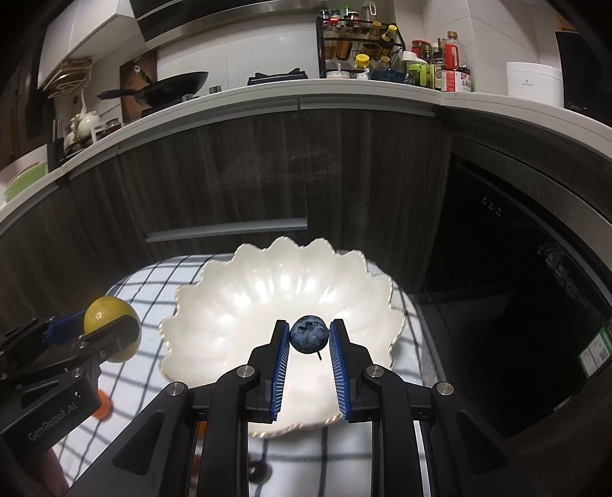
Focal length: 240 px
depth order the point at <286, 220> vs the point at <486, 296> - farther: the point at <286, 220>
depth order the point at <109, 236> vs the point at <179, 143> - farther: the point at <109, 236>
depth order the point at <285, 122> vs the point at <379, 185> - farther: the point at <379, 185>
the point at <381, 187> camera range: 61.2 cm
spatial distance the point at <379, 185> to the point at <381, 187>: 0.9 cm
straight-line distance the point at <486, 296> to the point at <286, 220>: 57.1 cm
